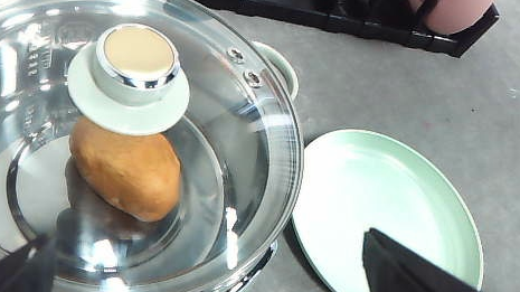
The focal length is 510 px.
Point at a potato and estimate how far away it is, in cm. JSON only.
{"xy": [131, 170], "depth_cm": 34.3}
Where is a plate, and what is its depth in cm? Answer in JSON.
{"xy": [365, 181], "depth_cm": 54.1}
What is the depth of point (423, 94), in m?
0.656
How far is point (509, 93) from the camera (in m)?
0.715
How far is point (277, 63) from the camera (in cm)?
42.3
